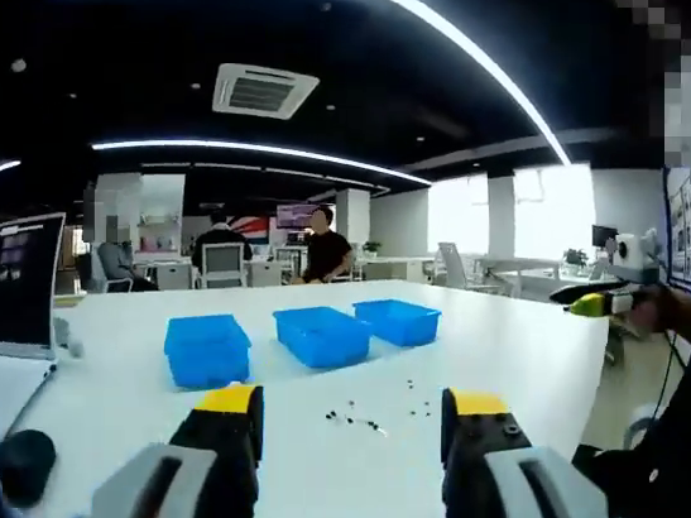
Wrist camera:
- From where this photo was taken, how far away is the tiny resistors at [370, 421]? Answer in m. Answer in a sentence.
- Along the camera's viewing axis, the tiny resistors at [370, 421] is 0.241 m out.
- I need to know: is the counter at [490, 334] nearer the camera than point [372, 411] is? (yes/no)
- no
- does point [167, 426] exceed 0.083 m in distance from the camera
(yes/no)
- yes
- Point [326, 308] and point [509, 226]: which one is nearer to the camera? Answer in a sentence.
- Weighing point [326, 308] against point [509, 226] for camera distance, the nearer is point [326, 308].
- camera to point [364, 207] distance pls
Answer in m. Answer in a sentence.
- The z-distance from the camera to point [364, 207] is 5.605 m.
